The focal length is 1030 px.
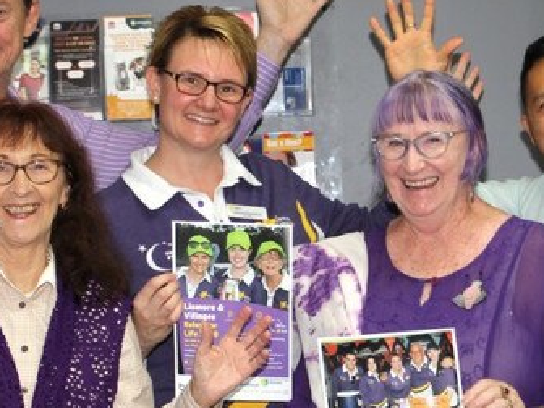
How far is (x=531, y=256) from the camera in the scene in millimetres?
2430

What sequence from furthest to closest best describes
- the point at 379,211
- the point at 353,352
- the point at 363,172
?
the point at 363,172 → the point at 379,211 → the point at 353,352

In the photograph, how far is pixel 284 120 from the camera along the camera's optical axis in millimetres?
3929

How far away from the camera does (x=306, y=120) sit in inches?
155

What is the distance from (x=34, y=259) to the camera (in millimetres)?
2442

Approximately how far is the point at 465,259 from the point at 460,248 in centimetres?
3

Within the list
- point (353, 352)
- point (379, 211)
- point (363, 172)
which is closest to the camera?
point (353, 352)

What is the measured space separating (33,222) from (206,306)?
1.57ft

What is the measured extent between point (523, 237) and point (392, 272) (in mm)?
314

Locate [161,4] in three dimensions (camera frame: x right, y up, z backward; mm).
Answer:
(-422, 759, -3900)

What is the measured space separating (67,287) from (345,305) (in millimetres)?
674

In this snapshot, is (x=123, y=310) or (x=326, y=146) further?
(x=326, y=146)

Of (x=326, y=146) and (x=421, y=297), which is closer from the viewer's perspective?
(x=421, y=297)

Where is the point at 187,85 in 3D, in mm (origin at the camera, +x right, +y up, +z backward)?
(-228, 319, -2751)

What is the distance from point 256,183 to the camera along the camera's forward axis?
2881 mm

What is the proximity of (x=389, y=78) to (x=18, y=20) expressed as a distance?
4.96 ft

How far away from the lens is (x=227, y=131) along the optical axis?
2807mm

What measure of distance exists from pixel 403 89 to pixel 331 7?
1498 mm

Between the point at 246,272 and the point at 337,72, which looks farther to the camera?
the point at 337,72

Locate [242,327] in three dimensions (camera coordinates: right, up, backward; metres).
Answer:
(-0.07, -0.30, -2.49)

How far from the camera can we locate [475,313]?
2395mm

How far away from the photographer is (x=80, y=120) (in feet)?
10.6

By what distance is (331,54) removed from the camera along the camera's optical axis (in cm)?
395
